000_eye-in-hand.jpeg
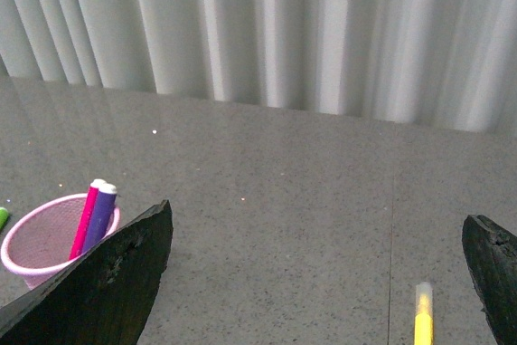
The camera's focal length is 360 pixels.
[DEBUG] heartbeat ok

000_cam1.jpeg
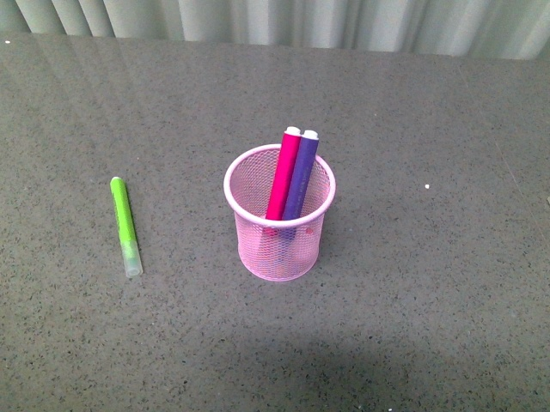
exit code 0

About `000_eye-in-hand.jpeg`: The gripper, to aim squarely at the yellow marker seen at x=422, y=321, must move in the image down.
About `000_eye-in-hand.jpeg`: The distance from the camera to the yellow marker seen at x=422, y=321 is 0.320 metres.
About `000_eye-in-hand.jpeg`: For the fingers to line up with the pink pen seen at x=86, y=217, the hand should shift 0.189 metres left.
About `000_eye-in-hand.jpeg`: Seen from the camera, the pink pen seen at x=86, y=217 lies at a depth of 0.317 metres.
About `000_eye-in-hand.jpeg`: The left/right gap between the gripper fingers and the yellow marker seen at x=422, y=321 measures 0.111 metres right.
